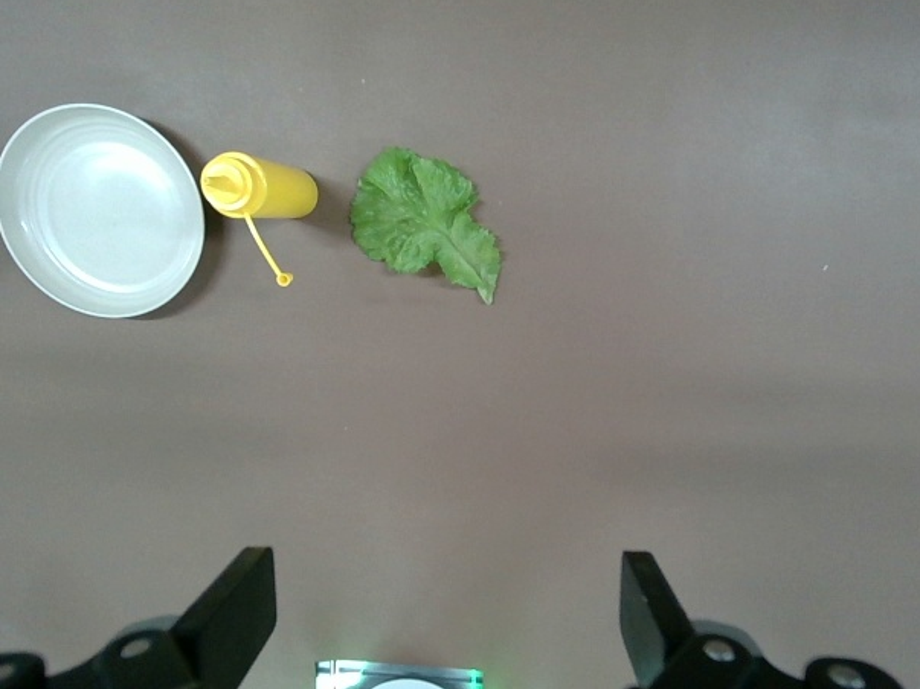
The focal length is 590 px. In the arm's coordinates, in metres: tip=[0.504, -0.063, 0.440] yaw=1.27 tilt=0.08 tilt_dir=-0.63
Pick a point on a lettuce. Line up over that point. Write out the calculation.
Lettuce: at (412, 218)
Going straight down, the gripper lands at: (488, 323)
Error right in the image ≈ -0.070 m
Error up in the image ≈ 0.105 m
Image right, in the arm's axes = (cos(yaw), sin(yaw)) = (cos(1.27), sin(1.27)) = (0.296, 0.955)
Image up, in the arm's axes = (-sin(yaw), cos(yaw)) = (-0.955, 0.296)
Move = error right * image right + error up * image up = -0.070 * (0.296, 0.955) + 0.105 * (-0.955, 0.296) = (-0.121, -0.036) m
New position = tip + move = (0.504, -0.063) + (-0.121, -0.036) = (0.383, -0.099) m
Length of the move = sqrt((-0.121)^2 + (-0.036)^2) = 0.126 m
Lined up before the move (within 0.02 m)? 0.126 >= 0.02, so no
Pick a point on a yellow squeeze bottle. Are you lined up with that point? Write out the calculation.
Yellow squeeze bottle: at (246, 186)
Going straight down, the gripper lands at: (488, 323)
Error right in the image ≈ -0.170 m
Error up in the image ≈ 0.126 m
Image right, in the arm's axes = (cos(yaw), sin(yaw)) = (cos(1.27), sin(1.27)) = (0.296, 0.955)
Image up, in the arm's axes = (-sin(yaw), cos(yaw)) = (-0.955, 0.296)
Move = error right * image right + error up * image up = -0.170 * (0.296, 0.955) + 0.126 * (-0.955, 0.296) = (-0.171, -0.125) m
New position = tip + move = (0.504, -0.063) + (-0.171, -0.125) = (0.333, -0.188) m
Length of the move = sqrt((-0.171)^2 + (-0.125)^2) = 0.212 m
Lined up (within 0.02 m)? 0.212 >= 0.02, so no
